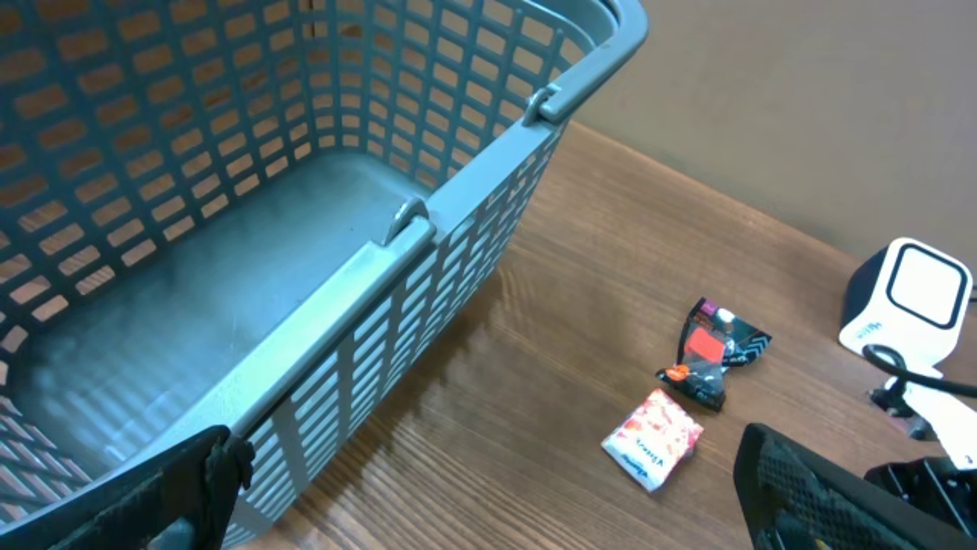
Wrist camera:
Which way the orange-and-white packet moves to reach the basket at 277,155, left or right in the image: left.
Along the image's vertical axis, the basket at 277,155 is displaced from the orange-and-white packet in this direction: up.
